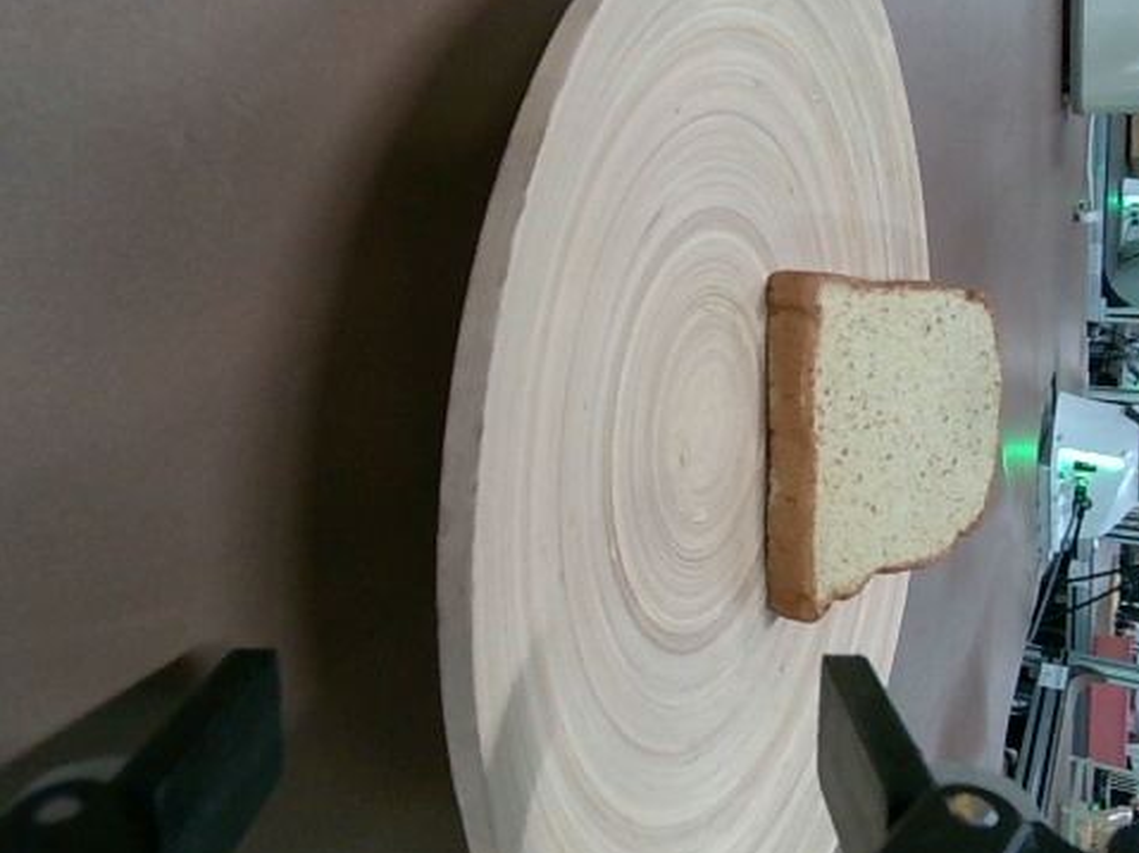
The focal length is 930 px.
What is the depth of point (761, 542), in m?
0.311
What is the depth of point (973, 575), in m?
0.769
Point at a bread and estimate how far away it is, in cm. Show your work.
Location: (880, 368)
Endpoints: (884, 284), (884, 570)
Size in pixels = 570 - 284 = 286 px
Actual size ~ 10.3 cm
Depth = focal length * actual size / size in pixels = 930 * 10.3 / 286 = 33.5 cm
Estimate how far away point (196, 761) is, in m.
0.121
